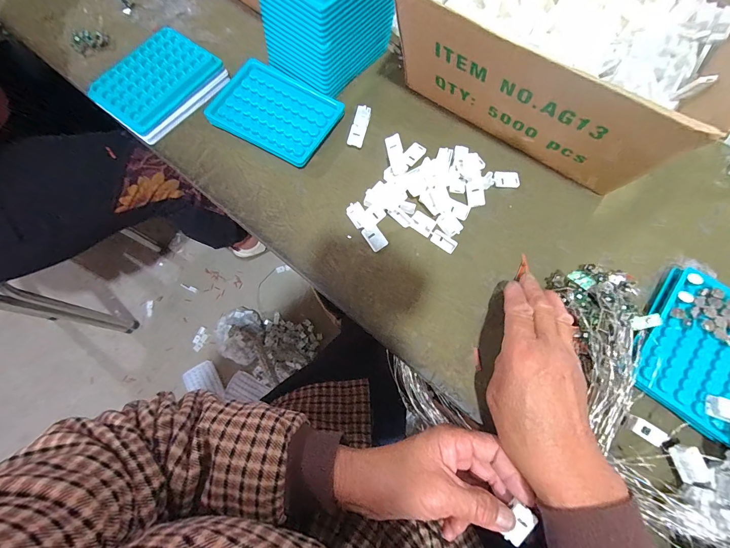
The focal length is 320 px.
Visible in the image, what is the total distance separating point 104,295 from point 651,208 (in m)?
1.337

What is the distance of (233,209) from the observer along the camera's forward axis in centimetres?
35.0

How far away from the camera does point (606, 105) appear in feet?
0.818

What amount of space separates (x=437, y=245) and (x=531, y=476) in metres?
0.209

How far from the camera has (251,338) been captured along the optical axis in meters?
0.901

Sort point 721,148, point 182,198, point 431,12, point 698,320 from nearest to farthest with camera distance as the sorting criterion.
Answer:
1. point 431,12
2. point 698,320
3. point 721,148
4. point 182,198

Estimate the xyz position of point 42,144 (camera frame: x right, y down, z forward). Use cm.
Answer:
(-52.9, -21.2, 53.2)

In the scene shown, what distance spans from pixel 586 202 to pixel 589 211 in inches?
0.44

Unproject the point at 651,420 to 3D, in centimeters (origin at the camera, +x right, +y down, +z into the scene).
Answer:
(25.8, 13.2, 29.2)

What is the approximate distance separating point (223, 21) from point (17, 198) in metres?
0.423

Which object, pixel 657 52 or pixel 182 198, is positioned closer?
pixel 657 52

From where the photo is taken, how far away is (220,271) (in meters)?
1.070

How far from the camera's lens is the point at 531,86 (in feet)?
0.908

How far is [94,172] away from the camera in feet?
1.839

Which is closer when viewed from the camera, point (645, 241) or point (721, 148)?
point (645, 241)

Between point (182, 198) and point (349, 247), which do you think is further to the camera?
point (182, 198)

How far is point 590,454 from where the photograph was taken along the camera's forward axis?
0.718 feet

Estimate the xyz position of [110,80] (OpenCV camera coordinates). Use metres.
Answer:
(-0.293, -0.223, 0.373)

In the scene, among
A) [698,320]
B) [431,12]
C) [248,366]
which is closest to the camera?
[431,12]

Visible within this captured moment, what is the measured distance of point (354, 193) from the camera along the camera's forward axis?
359mm

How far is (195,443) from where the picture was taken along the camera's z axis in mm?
259

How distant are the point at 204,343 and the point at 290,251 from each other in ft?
2.709

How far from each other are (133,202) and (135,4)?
0.303 meters
